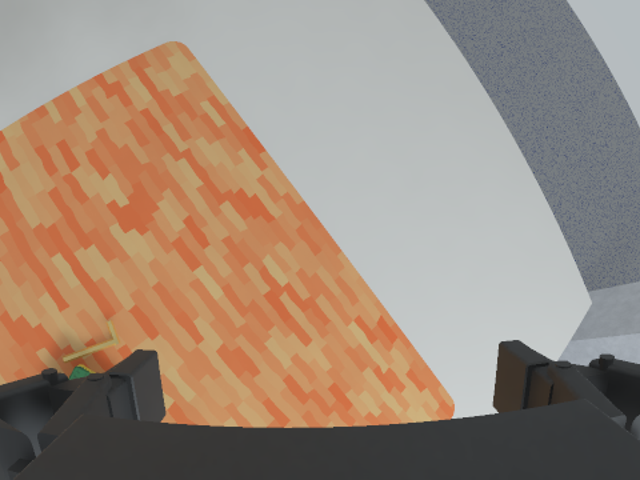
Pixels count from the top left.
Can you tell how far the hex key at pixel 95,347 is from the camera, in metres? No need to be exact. 0.28
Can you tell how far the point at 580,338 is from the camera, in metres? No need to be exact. 1.60
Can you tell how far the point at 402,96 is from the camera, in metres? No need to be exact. 0.48
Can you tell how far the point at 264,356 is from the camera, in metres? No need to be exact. 0.34
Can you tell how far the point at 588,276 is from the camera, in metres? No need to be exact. 2.17
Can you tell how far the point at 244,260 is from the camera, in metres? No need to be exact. 0.35
